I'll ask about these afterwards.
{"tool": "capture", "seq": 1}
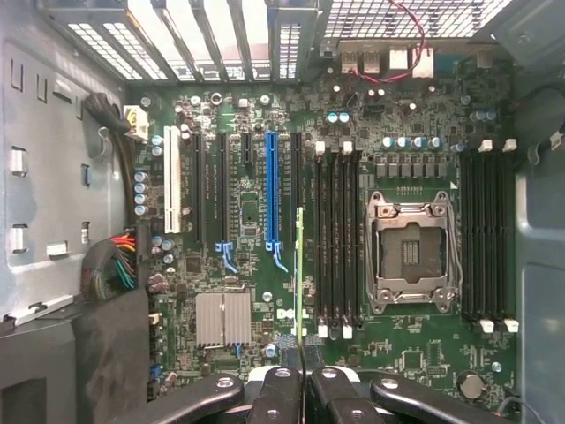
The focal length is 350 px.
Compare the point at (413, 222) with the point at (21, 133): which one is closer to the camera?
The point at (21, 133).
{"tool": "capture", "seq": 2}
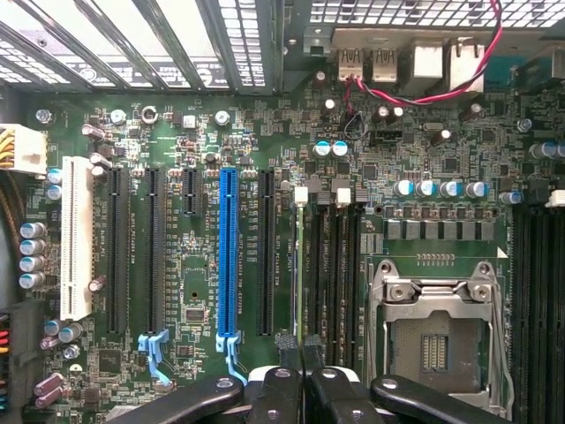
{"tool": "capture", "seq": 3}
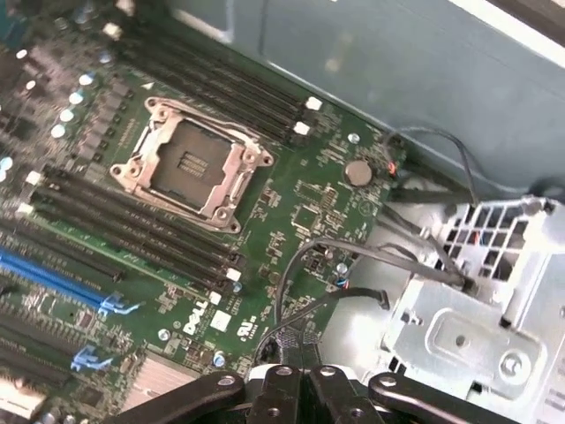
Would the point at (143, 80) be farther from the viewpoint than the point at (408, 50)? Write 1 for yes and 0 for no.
1
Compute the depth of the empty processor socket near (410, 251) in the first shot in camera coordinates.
291 millimeters.
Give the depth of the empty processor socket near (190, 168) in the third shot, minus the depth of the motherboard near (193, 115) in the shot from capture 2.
61 millimeters.
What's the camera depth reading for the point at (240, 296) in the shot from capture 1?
287 millimeters.
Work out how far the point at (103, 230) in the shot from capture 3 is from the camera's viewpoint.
246 millimeters.
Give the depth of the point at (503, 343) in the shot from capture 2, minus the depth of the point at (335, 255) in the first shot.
-97 millimeters.
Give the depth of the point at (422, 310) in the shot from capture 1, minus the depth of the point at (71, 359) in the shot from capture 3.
49 millimeters.
